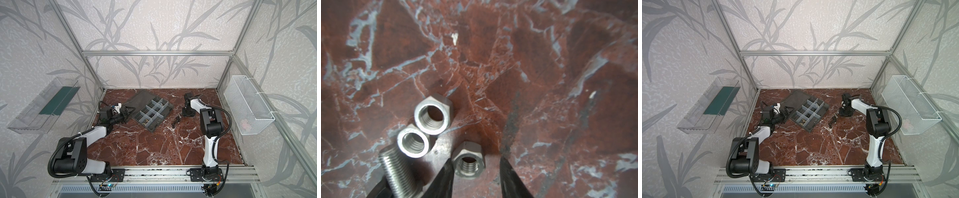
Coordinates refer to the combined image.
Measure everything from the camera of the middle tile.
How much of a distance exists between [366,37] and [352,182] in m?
0.13

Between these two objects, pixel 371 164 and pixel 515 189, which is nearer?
pixel 515 189

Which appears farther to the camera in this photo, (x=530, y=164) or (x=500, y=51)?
(x=530, y=164)

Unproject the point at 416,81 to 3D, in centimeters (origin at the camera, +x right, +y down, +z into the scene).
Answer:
(-4.3, -1.2, 8.1)

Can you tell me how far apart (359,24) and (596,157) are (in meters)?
0.20

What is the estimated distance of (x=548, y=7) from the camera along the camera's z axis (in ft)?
0.22

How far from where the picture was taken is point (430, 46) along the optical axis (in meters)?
0.07

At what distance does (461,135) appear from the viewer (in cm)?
9.1

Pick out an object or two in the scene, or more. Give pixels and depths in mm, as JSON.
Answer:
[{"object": "red-brown marble tabletop", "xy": [492, 68], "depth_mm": 77}, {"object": "dark metal screw", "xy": [398, 172], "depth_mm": 86}]

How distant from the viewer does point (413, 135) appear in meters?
0.09

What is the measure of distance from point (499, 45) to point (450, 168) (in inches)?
3.48

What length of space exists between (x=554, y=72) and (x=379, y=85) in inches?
4.93

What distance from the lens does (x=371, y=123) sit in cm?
9.1

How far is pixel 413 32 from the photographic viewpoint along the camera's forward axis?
0.07 metres

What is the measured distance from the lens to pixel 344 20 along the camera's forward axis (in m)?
0.07

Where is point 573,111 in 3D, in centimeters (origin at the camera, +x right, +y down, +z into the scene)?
(7.3, 0.8, 8.3)

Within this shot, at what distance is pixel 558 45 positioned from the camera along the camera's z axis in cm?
7.2

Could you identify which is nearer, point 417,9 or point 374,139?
point 417,9
